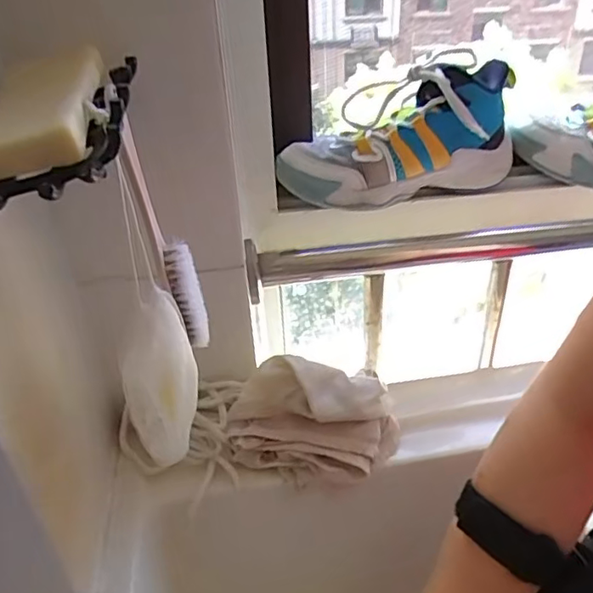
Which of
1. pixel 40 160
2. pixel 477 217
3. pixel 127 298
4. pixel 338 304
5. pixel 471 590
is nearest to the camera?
pixel 40 160

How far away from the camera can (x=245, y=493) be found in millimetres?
475

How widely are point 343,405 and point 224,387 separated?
0.369 feet

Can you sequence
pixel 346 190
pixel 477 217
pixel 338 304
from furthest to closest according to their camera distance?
1. pixel 338 304
2. pixel 477 217
3. pixel 346 190

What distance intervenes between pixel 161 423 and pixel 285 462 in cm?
15.3

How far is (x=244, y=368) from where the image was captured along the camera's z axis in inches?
20.57

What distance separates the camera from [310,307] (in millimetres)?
718

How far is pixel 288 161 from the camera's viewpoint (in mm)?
540

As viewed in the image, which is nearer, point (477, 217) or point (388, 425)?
point (388, 425)

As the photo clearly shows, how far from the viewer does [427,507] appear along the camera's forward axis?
510 mm

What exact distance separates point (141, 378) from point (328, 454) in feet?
0.63

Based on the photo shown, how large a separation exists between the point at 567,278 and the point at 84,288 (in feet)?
1.72

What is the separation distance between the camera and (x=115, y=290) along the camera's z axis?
45.9 centimetres

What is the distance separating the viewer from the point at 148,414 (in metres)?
0.35

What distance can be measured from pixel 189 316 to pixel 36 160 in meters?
0.14

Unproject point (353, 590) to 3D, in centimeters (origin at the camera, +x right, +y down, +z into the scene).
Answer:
(5.3, 26.9, 53.2)

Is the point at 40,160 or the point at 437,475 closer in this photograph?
the point at 40,160

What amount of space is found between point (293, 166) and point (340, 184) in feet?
0.15

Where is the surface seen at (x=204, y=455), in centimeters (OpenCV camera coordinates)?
(-7.6, 13.1, 48.5)

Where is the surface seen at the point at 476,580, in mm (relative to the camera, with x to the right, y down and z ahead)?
(104, 164, 333)

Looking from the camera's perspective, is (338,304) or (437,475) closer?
(437,475)

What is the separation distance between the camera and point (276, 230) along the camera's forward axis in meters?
0.58

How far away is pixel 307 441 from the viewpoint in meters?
0.48
